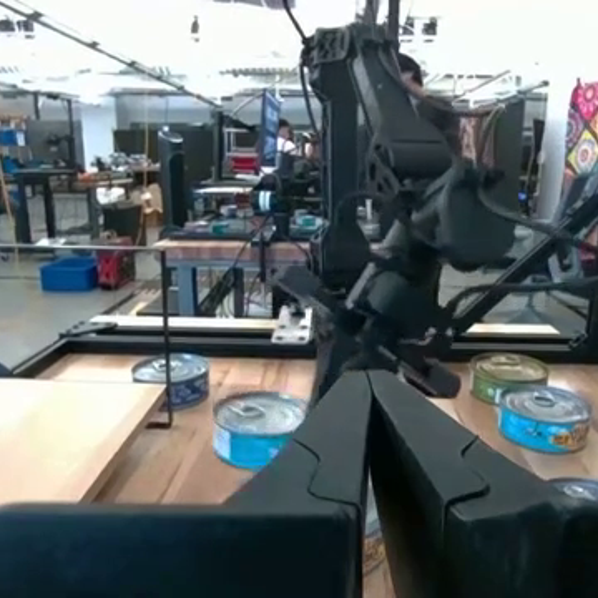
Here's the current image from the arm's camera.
Along the hand's own axes, what displacement gets it to the blue-sided tin near x=545, y=416?
=> 19.6cm right, 21.2cm down and 33.6cm forward, gripper frame.
